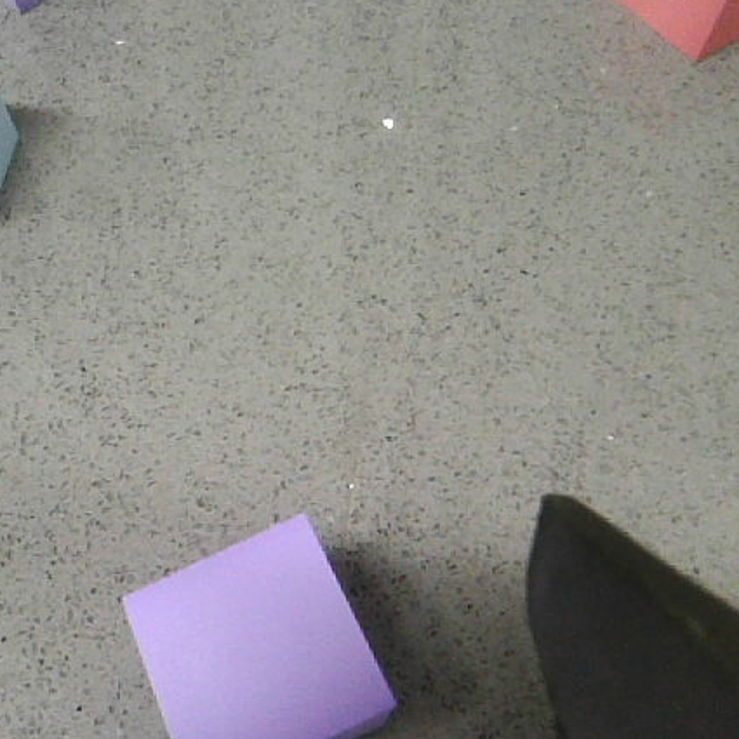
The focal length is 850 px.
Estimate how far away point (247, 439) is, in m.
0.342
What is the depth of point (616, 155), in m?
0.397
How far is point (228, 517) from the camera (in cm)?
32.7
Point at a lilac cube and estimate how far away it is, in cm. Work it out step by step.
Location: (258, 647)
Opposite edges: (158, 706), (353, 614)
Size in pixels = √((353 − 158)² + (706 − 614)²) = 216 px
True size ≈ 6.0 cm
Distance from the camera = focal length × true size / size in pixels = 850 × 6.0 / 216 = 23.6 cm
